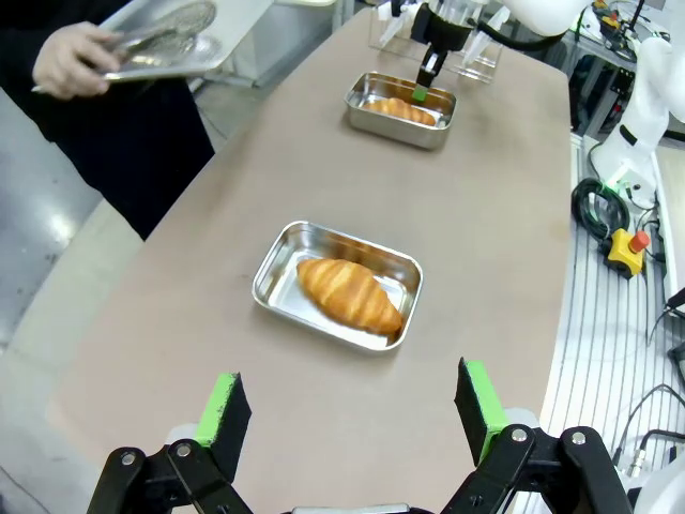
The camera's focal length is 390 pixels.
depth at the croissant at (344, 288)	45.8 centimeters
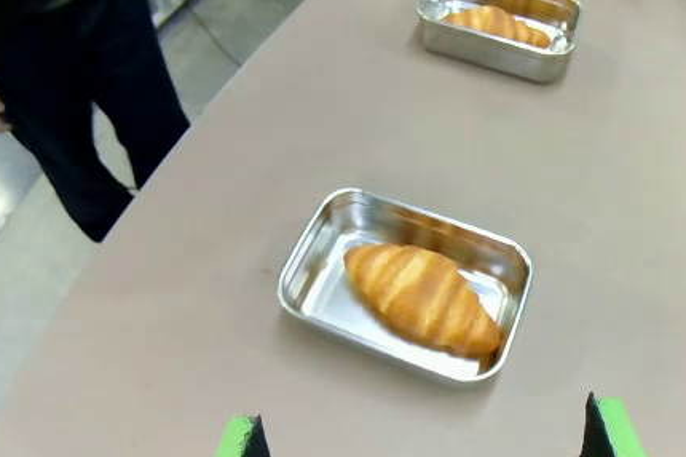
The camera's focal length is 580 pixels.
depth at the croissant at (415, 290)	45.9 centimeters
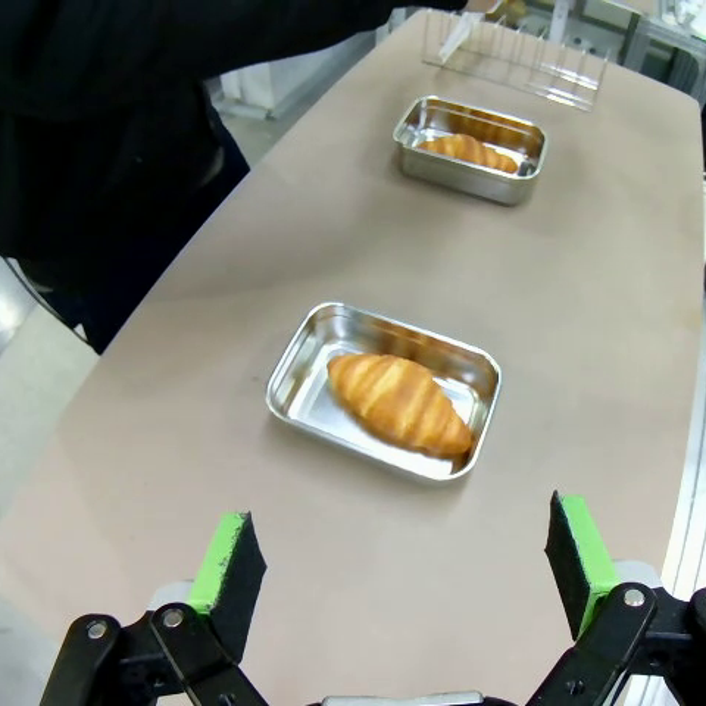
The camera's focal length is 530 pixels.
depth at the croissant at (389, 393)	45.9 centimeters
